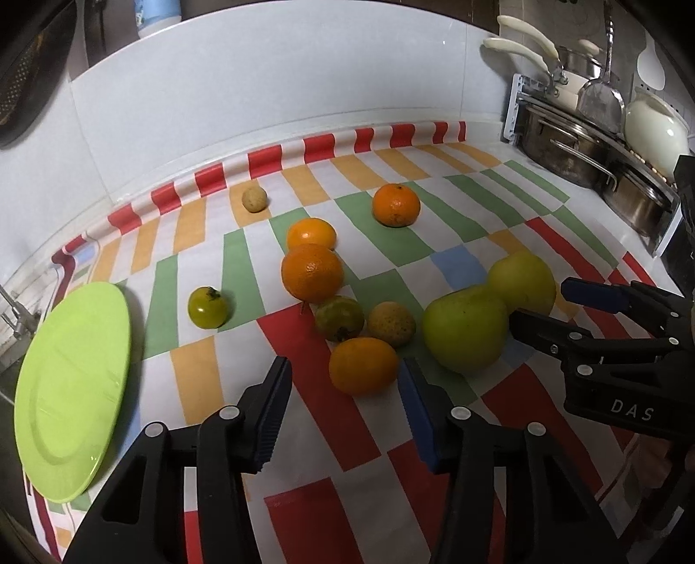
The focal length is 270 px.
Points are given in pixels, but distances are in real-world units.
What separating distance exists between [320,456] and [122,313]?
0.184 metres

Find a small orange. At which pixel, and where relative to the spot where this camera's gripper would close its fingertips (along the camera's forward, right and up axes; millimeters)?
(362, 365), offset (-7, 9, 1)

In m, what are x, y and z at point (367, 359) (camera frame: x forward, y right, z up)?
(0.124, 0.011, -0.031)

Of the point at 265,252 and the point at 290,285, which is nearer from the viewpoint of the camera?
the point at 290,285

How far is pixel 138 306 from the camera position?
0.186m

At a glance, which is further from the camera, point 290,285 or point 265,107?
point 265,107

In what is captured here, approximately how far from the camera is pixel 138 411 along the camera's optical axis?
0.128 m

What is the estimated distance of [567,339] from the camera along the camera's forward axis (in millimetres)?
92

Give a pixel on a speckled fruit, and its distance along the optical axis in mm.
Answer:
[391,323], 143 mm

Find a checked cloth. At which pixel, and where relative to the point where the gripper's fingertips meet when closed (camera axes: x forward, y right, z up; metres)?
(304, 434), offset (-0.005, -0.021, -0.039)

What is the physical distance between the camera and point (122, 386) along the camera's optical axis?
12.1 cm

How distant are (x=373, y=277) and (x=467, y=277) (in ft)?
0.240

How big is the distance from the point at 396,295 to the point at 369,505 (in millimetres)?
133

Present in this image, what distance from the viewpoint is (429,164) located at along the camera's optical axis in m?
0.324

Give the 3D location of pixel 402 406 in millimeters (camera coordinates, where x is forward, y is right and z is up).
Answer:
(133, 31, -61)

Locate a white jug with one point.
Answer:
[653,130]

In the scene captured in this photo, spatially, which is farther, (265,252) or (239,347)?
(265,252)

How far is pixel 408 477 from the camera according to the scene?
0.356 ft

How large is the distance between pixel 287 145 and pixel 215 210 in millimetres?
123

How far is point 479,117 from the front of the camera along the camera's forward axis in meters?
0.394

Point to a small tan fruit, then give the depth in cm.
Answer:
(254, 199), 24.7 cm

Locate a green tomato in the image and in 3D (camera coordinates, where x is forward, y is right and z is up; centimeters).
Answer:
(207,307), at (15.8, -8.9, -0.8)

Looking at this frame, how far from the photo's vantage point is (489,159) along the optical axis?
333 mm
